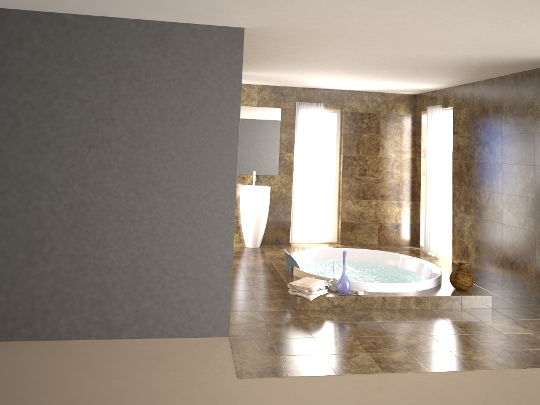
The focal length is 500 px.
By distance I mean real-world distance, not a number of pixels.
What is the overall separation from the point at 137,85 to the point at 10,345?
210 cm

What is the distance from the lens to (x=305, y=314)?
492cm

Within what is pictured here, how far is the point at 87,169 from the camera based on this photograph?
157 inches

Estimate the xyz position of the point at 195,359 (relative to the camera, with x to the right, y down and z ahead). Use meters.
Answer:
(-0.52, 1.07, 3.88)

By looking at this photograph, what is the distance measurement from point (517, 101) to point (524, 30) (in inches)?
86.3

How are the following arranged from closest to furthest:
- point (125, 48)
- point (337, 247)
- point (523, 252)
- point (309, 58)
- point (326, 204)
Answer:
point (125, 48) → point (309, 58) → point (523, 252) → point (337, 247) → point (326, 204)

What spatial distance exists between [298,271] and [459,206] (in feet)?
9.16

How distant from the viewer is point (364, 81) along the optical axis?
7057mm

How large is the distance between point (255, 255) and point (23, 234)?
376cm

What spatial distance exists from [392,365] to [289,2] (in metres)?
2.66

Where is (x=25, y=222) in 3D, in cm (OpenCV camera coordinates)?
(-185, 14, 397)

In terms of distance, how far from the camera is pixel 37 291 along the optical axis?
404cm

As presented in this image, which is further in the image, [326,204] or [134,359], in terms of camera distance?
[326,204]

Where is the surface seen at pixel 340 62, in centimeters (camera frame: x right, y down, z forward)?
(79, -156, 550)

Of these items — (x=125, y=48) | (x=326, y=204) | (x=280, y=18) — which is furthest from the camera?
(x=326, y=204)

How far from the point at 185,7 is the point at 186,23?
0.48 meters

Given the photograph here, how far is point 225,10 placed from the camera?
11.6 feet

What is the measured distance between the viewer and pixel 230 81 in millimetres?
4081

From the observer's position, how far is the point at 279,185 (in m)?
8.13

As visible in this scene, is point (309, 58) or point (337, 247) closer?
point (309, 58)

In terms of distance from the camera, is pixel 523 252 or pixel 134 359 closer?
pixel 134 359

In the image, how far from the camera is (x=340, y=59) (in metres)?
5.36

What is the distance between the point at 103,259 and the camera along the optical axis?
13.4 feet
